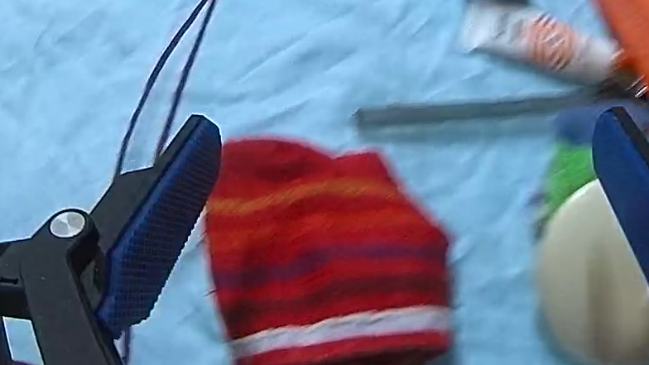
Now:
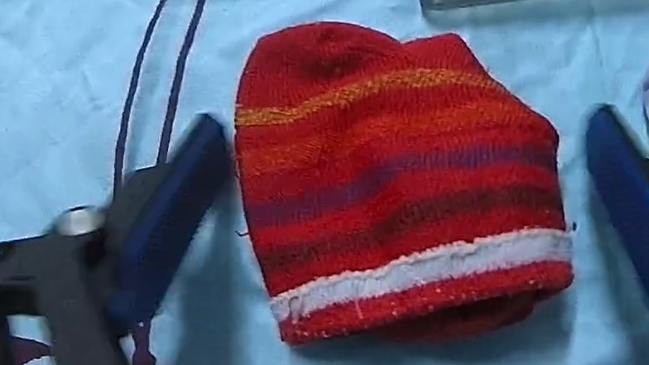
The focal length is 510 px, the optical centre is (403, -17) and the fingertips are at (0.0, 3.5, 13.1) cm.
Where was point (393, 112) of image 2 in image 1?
[325, 212]
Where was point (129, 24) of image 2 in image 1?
[114, 113]
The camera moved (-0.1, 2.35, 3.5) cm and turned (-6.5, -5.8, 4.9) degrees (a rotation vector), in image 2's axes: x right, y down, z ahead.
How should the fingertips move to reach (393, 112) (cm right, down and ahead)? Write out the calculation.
Same point in image 1: (325, 212)
Lens distortion: too large to triangulate
Depth by eye ~ 11.0 cm
Right of the camera = (x - centre x) * depth / focal length = (393 - 403) * 11.0 / 510 = -0.2 cm
Down from the camera = (y - centre y) * depth / focal length = (112 - (-17)) * 11.0 / 510 = 2.8 cm
Offset = (right, down, depth) - fingertips = (-0.2, 2.8, 11.0) - (0.0, 3.5, 13.1) = (-0.2, -0.7, -2.1) cm
Would the fingertips close on that exact spot? maybe
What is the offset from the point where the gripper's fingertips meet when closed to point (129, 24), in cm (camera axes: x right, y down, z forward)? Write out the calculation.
Same point in image 1: (114, 113)
Lens distortion: too large to triangulate
Depth by eye ~ 13.7 cm
Right of the camera ~ -8.2 cm
Down from the camera ~ 1.2 cm
Offset = (right, down, depth) - fingertips = (-8.2, 1.2, 13.7) - (0.0, 3.5, 13.1) = (-8.2, -2.3, 0.6) cm
Would the fingertips close on that exact spot? no
